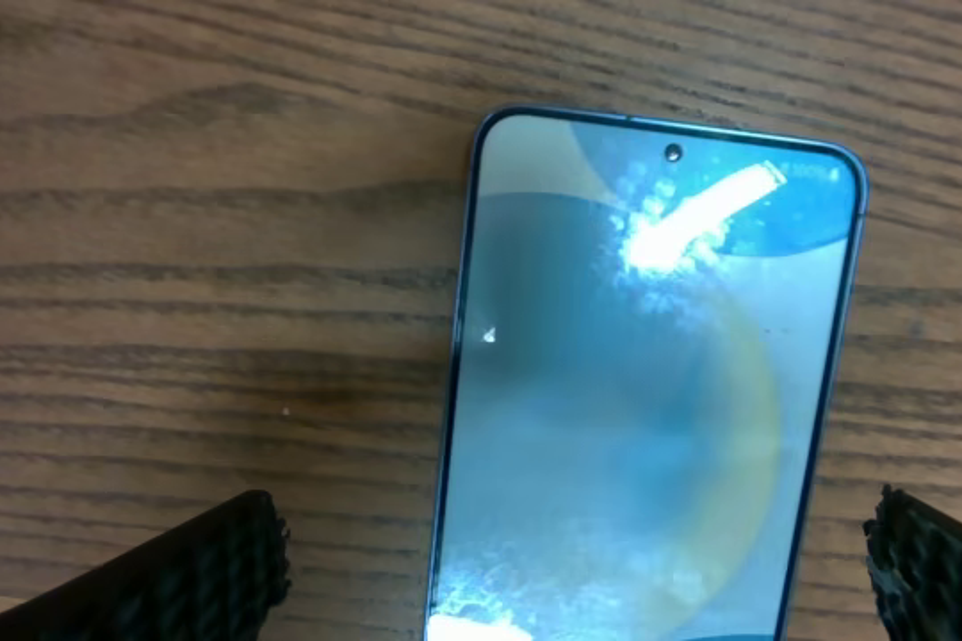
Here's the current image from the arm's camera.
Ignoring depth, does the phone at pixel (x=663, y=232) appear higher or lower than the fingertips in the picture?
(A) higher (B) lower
(A)
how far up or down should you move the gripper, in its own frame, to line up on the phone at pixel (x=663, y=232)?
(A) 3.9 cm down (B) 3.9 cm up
(B)
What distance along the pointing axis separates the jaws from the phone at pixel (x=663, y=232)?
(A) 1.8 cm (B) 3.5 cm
(B)
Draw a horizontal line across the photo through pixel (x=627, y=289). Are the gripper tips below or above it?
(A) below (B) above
(A)
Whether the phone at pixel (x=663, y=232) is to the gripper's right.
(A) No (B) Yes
(B)
